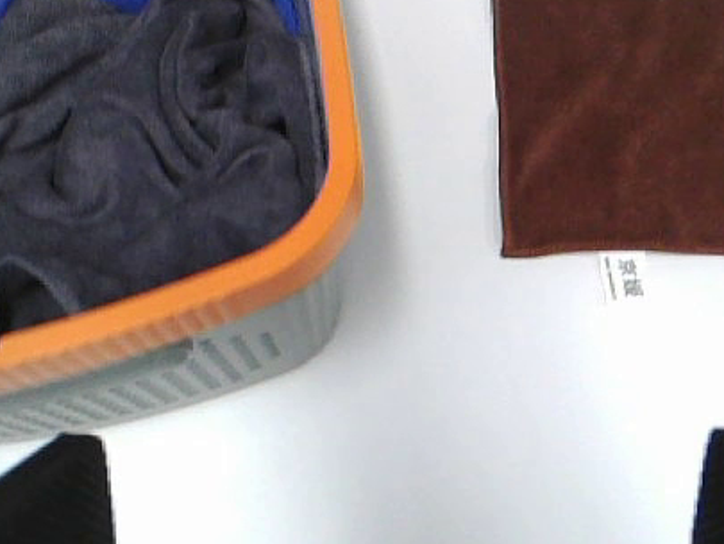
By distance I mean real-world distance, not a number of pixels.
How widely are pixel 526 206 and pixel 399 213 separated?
0.228 feet

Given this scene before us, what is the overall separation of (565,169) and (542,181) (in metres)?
0.015

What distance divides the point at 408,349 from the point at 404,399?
2.6 centimetres

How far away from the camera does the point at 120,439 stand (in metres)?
0.443

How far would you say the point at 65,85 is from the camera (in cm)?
42.4

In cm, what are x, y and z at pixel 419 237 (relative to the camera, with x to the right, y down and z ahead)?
(3.1, -1.9, 47.5)

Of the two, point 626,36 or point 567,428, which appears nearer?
point 567,428

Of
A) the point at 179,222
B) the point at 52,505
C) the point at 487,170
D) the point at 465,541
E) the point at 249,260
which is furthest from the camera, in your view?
the point at 487,170

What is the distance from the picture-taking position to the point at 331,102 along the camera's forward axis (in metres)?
0.284

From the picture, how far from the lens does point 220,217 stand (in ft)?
1.216

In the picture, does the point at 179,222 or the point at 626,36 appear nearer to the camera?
the point at 179,222

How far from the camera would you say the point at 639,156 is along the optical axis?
0.486 metres

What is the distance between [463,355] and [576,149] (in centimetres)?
13.5

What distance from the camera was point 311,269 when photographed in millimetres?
280

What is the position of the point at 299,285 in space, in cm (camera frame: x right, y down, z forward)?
(-2.0, 0.4, 28.3)

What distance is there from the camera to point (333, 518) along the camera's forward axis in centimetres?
42.8

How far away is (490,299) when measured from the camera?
18.22 inches

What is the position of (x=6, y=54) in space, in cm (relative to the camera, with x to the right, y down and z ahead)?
(-16.1, -9.9, 41.1)

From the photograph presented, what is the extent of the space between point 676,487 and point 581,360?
2.99 inches

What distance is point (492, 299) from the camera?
463 mm

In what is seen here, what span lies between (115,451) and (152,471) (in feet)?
0.070

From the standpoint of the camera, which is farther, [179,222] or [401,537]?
[401,537]

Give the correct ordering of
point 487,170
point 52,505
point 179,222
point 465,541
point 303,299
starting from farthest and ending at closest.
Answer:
point 487,170
point 465,541
point 179,222
point 303,299
point 52,505
